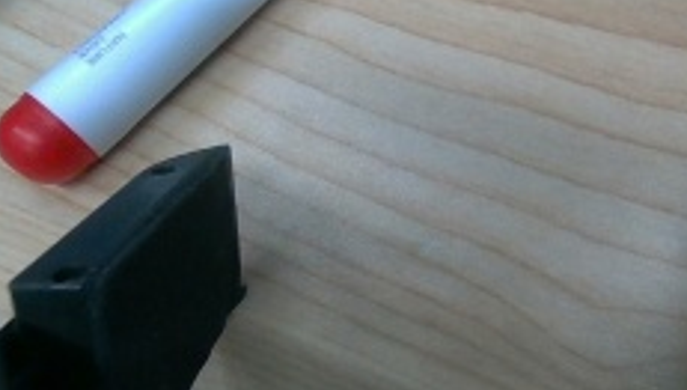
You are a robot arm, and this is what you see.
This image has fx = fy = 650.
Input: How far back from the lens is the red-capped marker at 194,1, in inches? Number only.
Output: 4.5
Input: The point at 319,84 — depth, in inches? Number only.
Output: 4.7
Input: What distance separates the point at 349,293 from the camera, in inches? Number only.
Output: 4.1
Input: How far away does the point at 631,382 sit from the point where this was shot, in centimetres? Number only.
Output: 9.2
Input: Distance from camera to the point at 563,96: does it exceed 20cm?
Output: no
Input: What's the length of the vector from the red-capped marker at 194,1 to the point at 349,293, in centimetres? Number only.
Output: 5.7
